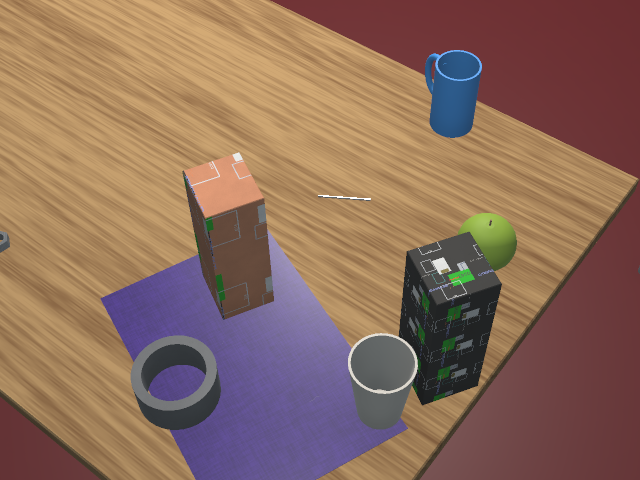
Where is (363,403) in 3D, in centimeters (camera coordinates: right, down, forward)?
(4.9, 18.2, 102.9)

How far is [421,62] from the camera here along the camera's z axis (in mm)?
2564

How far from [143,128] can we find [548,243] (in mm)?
619

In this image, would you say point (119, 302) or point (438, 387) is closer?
point (438, 387)

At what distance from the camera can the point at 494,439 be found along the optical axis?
1.856 meters

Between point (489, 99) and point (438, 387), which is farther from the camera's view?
point (489, 99)

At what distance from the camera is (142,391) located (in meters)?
1.059

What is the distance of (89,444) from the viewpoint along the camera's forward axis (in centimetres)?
107.2

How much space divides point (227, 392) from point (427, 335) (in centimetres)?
26.9

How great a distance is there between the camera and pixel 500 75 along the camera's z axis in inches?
99.42

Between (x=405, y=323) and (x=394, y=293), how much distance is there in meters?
0.140

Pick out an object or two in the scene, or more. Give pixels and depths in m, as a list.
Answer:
- cup (381, 373): 1.082 m

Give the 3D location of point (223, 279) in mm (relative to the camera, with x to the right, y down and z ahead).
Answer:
(-116, 48, 1111)

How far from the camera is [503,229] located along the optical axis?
1.173 m

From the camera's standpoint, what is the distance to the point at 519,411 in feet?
6.213

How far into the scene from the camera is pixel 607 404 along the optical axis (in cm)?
190.0

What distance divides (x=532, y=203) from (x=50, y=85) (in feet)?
2.513

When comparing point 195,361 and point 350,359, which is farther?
point 195,361
